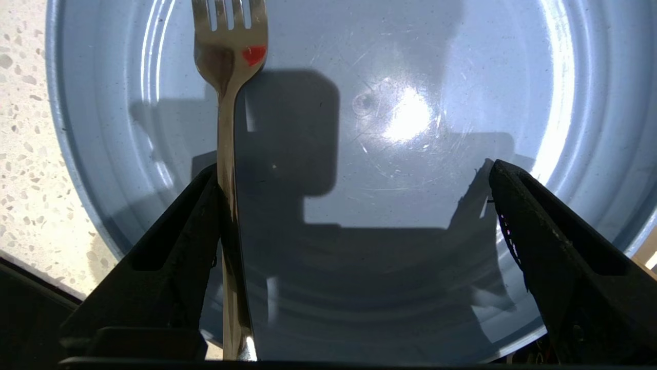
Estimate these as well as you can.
The distance between the lens and the shallow oval light-blue plate seen at (421,215) is 5.2 inches.
Measured from the camera, point (432,283) is 5.4 inches away.
Along the camera's viewing axis, point (303,223) is 5.3 inches out.
From point (377,97) to the shallow oval light-blue plate seen at (421,215) it is 1.9 inches.
From the viewpoint of this photo, point (440,113) is 5.0 inches away.
Point (377,97) appears at a camera distance of 4.9 inches.
As the crow flies, point (432,283) to point (303,223) is 2.3 inches.
